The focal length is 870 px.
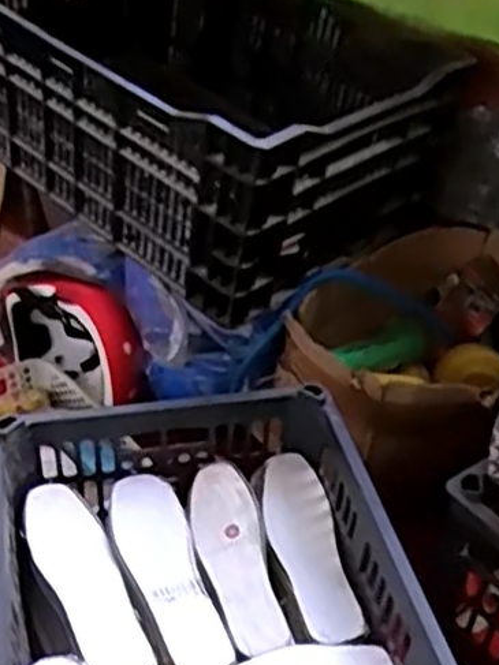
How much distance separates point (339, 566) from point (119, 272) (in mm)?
545

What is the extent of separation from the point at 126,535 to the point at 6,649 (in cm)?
19.3

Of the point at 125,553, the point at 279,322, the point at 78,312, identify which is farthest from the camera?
the point at 78,312

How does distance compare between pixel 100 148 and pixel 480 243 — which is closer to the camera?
pixel 100 148

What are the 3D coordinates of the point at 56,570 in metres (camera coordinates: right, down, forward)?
(-0.188, 0.231, 0.828)

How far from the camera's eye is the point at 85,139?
3.310 ft

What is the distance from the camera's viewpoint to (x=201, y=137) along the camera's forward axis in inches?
34.13

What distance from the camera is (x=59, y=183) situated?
3.562 feet

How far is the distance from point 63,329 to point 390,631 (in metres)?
0.670

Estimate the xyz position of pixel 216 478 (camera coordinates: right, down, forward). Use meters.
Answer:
(-0.034, 0.154, 0.900)

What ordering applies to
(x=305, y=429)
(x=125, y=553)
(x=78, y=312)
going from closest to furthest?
(x=125, y=553) → (x=305, y=429) → (x=78, y=312)

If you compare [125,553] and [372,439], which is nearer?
[125,553]

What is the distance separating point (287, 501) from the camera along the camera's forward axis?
0.892m

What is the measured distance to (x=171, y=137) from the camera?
904 mm

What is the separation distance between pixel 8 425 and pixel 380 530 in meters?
0.354

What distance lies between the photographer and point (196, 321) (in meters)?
1.046

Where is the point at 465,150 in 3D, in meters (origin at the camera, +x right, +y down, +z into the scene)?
(0.285, -0.238, 1.167)

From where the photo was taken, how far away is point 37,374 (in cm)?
120.4

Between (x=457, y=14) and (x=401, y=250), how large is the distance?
0.308m

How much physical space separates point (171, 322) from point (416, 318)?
1.143 ft

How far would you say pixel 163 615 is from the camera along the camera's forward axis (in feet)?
2.531

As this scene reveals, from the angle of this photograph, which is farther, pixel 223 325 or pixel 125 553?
pixel 223 325

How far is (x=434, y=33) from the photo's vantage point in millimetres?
1167
